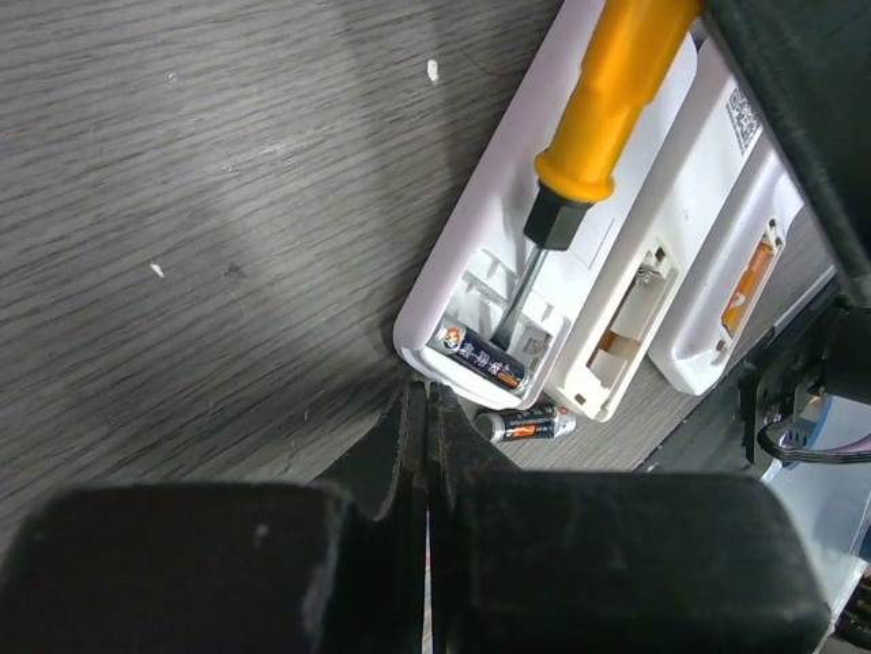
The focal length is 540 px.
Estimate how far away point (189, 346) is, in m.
0.11
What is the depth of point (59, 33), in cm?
8.7
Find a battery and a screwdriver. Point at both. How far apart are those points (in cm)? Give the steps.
Battery: pixel (452, 339), depth ≈ 14.3 cm
Screwdriver: pixel (640, 34), depth ≈ 9.4 cm
Offset in the image plane ≈ 6.3 cm
Depth offset = 14.3 − 9.4 = 4.9 cm
Straight-line distance = √(offset in the image plane² + depth offset²) = √(6.3² + 4.9²) = 8.0 cm
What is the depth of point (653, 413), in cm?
24.9
